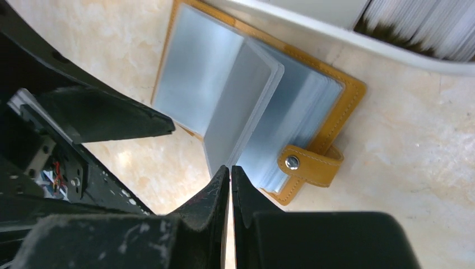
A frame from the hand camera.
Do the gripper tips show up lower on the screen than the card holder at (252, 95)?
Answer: Yes.
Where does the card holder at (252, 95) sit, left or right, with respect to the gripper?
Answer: Right, as far as I can tell.
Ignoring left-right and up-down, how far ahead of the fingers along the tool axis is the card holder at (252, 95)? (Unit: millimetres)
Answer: Around 25 millimetres to go.
